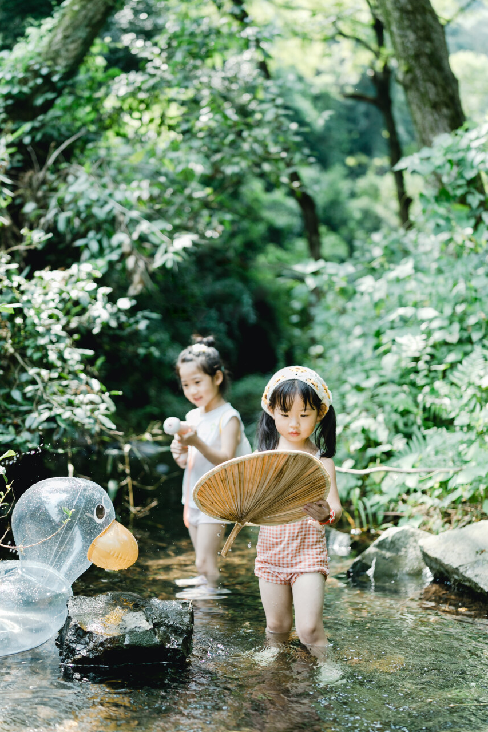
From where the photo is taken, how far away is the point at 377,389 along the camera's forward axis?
5672mm

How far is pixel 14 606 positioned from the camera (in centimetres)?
289

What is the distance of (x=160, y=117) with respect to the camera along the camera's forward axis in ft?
24.2

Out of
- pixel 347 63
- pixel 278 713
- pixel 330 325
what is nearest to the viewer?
pixel 278 713

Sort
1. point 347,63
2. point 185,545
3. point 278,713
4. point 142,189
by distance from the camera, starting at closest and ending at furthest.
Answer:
point 278,713, point 185,545, point 142,189, point 347,63

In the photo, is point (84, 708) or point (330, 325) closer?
point (84, 708)

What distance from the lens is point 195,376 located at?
153 inches

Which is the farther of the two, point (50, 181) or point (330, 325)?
point (330, 325)

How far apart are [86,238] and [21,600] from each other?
3598mm

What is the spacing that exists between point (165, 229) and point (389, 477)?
118 inches

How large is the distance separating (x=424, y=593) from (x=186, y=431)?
1783 millimetres

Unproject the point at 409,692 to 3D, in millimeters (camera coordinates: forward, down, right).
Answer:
(2599, 1234, 628)

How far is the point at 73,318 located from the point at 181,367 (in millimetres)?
1386

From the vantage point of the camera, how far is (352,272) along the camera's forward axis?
6743mm

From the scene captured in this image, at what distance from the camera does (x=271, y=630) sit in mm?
3168

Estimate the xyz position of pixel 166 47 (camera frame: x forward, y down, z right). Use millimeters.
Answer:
(7363, -3362, -822)

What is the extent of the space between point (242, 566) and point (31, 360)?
6.80ft

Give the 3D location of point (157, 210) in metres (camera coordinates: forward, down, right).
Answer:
(7.15, -1.60, -0.89)

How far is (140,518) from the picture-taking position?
18.7 feet

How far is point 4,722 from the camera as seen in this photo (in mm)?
2281

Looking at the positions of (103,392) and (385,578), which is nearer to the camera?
(385,578)

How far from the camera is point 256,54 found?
7546 millimetres

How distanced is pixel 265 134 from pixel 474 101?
60.3 ft
